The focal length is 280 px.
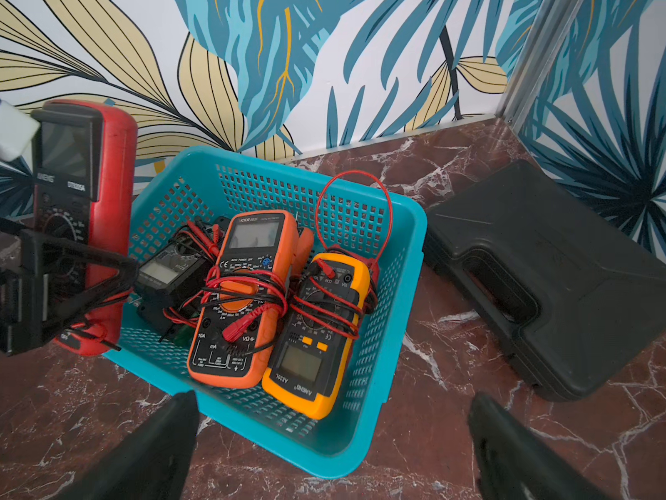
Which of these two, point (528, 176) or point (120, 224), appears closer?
point (120, 224)

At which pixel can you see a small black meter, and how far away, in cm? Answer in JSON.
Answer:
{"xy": [165, 272], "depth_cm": 32.6}

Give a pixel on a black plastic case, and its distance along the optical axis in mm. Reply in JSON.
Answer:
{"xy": [562, 277], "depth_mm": 311}

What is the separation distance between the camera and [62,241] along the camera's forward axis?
0.611 feet

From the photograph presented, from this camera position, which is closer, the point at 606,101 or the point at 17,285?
the point at 17,285

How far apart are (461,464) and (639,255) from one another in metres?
0.29

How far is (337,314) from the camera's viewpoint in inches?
10.39

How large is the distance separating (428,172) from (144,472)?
0.50m

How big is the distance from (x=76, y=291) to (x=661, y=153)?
2.080ft

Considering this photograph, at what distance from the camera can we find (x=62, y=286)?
0.655 feet

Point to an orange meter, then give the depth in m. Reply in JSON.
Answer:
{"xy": [246, 298], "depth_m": 0.268}

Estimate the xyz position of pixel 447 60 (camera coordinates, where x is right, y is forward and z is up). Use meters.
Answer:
(0.194, 0.476, 0.299)

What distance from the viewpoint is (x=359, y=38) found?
422 mm

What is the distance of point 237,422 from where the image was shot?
0.754ft

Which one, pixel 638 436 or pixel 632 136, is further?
pixel 632 136

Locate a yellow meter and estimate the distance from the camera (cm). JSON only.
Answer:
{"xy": [315, 337], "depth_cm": 26.6}

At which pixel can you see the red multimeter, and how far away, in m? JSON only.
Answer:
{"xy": [110, 182], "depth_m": 0.210}

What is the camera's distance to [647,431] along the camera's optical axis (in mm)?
295

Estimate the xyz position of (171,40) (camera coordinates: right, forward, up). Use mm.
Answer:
(-220, 376, 266)

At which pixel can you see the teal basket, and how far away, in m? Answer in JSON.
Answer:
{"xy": [411, 242], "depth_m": 0.300}

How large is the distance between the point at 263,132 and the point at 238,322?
366 mm

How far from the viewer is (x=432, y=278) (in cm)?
39.3

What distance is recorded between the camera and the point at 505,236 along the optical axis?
34.1cm
